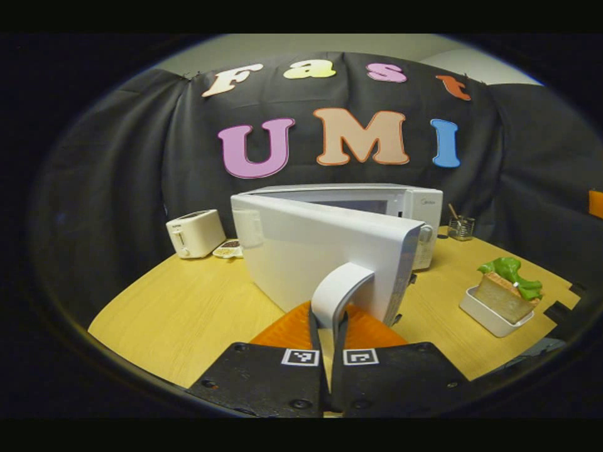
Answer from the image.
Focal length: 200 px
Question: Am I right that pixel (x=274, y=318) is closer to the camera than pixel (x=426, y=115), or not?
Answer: yep

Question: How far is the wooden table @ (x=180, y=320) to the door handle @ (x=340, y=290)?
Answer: Estimated: 36.5 centimeters.

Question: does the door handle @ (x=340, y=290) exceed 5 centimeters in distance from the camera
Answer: yep

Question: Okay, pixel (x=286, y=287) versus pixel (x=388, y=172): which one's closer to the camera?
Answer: Pixel (x=286, y=287) is the nearer one.

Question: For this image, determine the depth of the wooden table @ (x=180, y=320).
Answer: It's about 30.0 centimeters away.

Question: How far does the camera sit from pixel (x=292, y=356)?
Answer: I'd say 6.8 centimeters.

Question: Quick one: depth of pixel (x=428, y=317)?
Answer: Looks like 26.9 centimeters.

